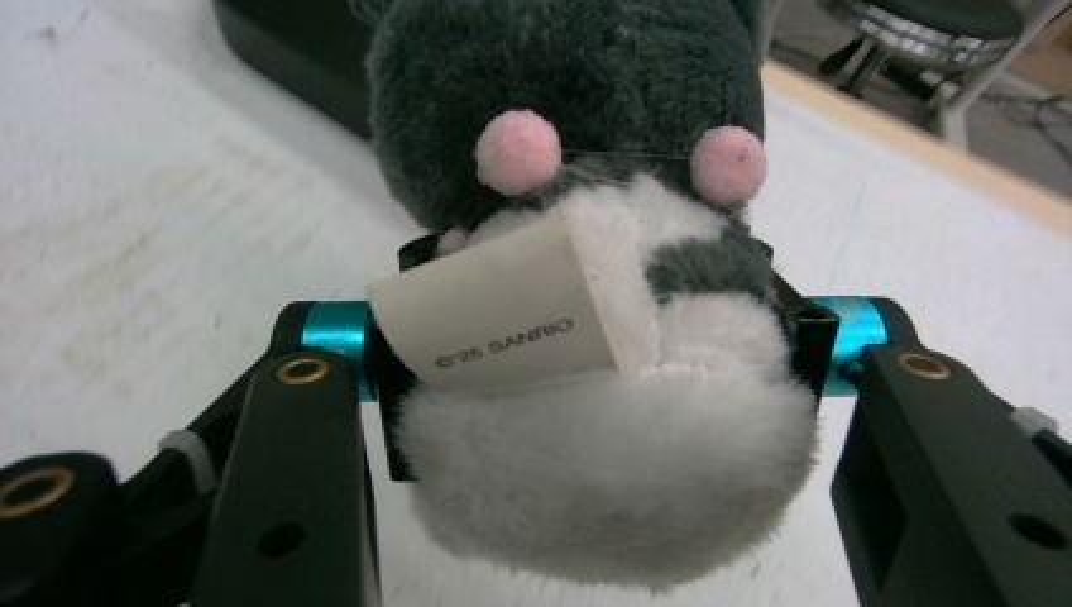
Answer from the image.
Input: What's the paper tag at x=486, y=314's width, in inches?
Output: Somewhere near 0.8 in.
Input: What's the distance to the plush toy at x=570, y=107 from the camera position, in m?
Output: Around 0.085 m.
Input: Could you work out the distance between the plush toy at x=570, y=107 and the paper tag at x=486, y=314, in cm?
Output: Somewhere around 3.6 cm.
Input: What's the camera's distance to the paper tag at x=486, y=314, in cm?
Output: Depth: 7.4 cm.
